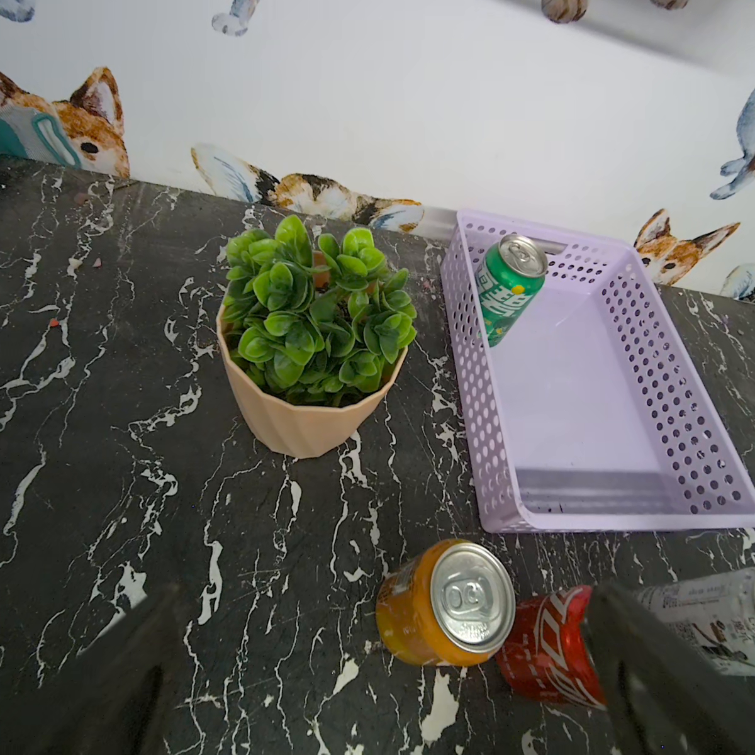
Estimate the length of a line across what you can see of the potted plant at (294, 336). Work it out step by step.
Physical size ~ 13.0 cm
Opposite edges: (220, 328), (406, 348)
Apparent size = sqrt((406 - 220)**2 + (348 - 328)**2) = 187 px
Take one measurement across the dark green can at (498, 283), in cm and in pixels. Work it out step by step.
Physical size ~ 6.1 cm
Opposite edges: (478, 268), (527, 305)
Apparent size = sqrt((527 - 478)**2 + (305 - 268)**2) = 61 px
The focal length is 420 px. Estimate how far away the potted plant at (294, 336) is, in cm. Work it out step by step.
Distance = focal length * physical size / apparent size = 420 * 13.0 / 187 = 29.2 cm
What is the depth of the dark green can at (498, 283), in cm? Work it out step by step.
Distance = focal length * physical size / apparent size = 420 * 6.1 / 61 = 42.0 cm
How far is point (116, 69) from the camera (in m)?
0.425
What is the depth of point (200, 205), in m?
0.501
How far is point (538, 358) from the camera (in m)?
0.518
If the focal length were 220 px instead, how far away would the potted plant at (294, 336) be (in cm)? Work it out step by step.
Distance = focal length * physical size / apparent size = 220 * 13.0 / 187 = 15.3 cm
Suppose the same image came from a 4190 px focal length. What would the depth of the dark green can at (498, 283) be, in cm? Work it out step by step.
Distance = focal length * physical size / apparent size = 4190 * 6.1 / 61 = 419.0 cm
